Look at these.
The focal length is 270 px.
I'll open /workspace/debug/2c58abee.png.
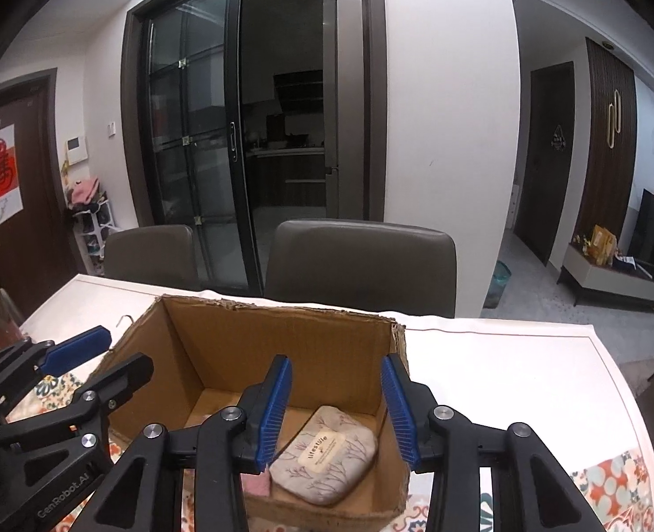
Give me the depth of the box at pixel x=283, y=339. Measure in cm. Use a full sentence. From the look of it, the box at pixel x=283, y=339 is 22.6cm from the camera.
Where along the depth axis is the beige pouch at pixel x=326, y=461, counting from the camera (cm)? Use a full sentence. From the viewpoint of this photo, the beige pouch at pixel x=326, y=461 is 19.6cm away.
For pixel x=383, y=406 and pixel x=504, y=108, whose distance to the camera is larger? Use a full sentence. When pixel x=383, y=406 and pixel x=504, y=108 are compared by camera distance, the farther is pixel x=504, y=108.
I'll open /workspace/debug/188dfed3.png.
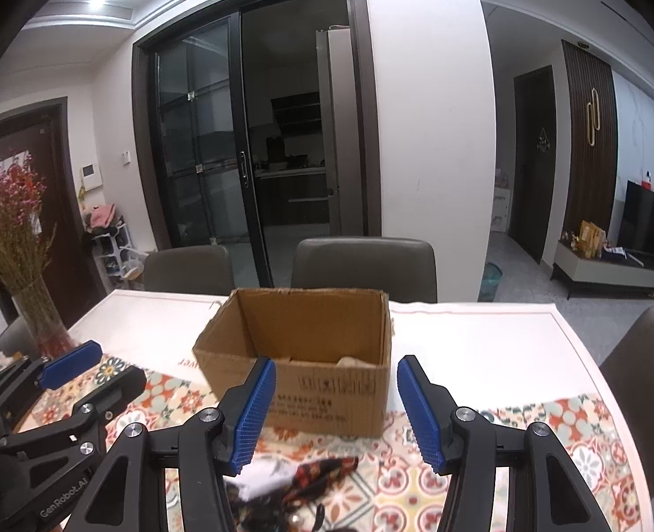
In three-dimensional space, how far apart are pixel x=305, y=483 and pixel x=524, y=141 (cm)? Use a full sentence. Between pixel x=305, y=483 and pixel x=524, y=141, the distance is 359.8cm.
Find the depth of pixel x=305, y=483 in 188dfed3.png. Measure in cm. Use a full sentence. From the lens, pixel x=305, y=483 in 188dfed3.png is about 23.7cm away.
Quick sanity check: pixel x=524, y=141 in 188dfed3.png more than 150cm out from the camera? yes
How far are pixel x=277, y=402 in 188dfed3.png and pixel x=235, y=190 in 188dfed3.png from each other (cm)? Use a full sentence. The segment joining pixel x=277, y=402 in 188dfed3.png and pixel x=235, y=190 in 188dfed3.png has a length of 149.8cm.
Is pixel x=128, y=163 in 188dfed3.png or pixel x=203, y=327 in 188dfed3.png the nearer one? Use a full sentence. Measured from the camera, the closer of pixel x=128, y=163 in 188dfed3.png and pixel x=203, y=327 in 188dfed3.png is pixel x=203, y=327 in 188dfed3.png.
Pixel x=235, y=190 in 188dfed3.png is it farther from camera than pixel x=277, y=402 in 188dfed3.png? yes
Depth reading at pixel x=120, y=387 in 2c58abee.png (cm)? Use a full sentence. The depth at pixel x=120, y=387 in 2c58abee.png is 9.2cm.
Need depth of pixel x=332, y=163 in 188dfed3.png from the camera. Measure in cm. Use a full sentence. The distance from the camera to pixel x=332, y=163 in 188dfed3.png is 151.8cm.
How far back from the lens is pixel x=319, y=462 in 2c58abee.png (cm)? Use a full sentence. The range from the camera to pixel x=319, y=462 in 2c58abee.png is 19.6cm.
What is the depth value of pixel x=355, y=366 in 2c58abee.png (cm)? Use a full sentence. The distance from the camera to pixel x=355, y=366 in 2c58abee.png is 22.7cm.
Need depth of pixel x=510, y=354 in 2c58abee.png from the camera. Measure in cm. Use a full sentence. In camera coordinates, pixel x=510, y=354 in 2c58abee.png has a depth of 33.3cm.
